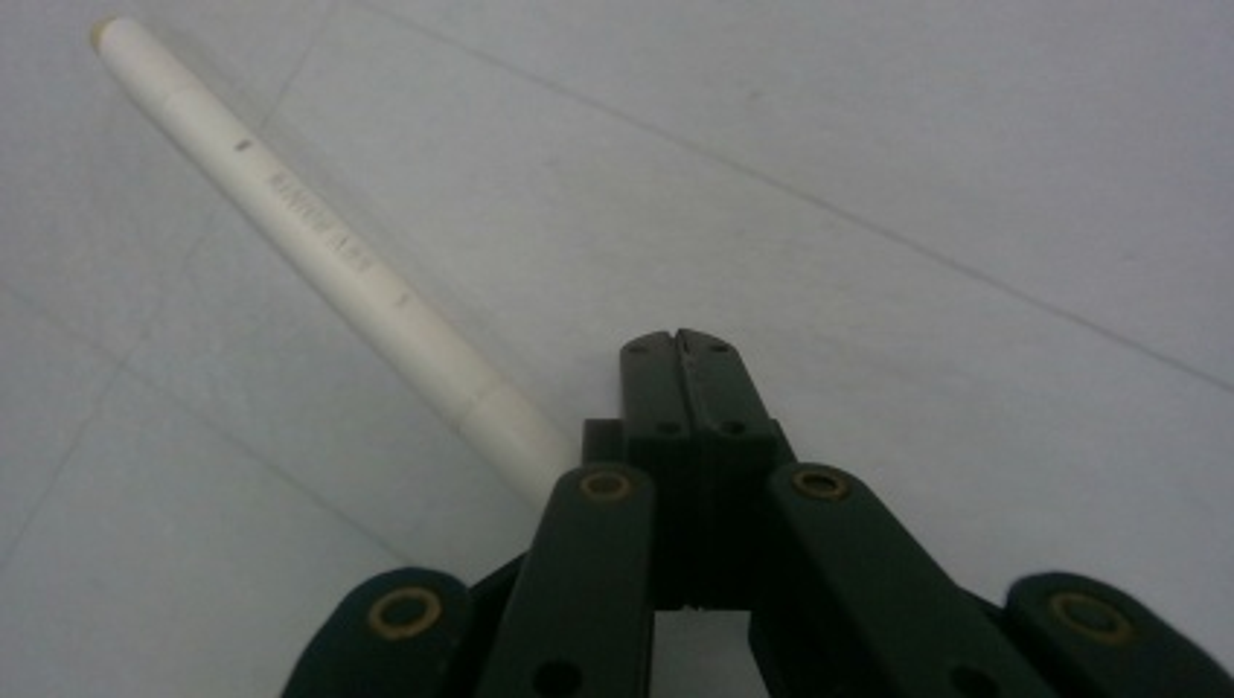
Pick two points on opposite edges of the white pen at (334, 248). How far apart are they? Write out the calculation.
Physical size ≈ 1.3 cm
Endpoints: (306, 276), (352, 231)
Size in pixels = √((352 − 306)² + (276 − 231)²) = 64 px
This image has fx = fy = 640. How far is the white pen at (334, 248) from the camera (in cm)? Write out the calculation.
Distance = focal length × physical size / size in pixels = 640 × 1.3 / 64 = 13.0 cm
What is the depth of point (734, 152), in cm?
12.0
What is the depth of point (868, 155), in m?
0.116
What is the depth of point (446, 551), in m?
0.119
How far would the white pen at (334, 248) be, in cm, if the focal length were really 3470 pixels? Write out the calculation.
Distance = focal length × physical size / size in pixels = 3470 × 1.3 / 64 = 70.5 cm
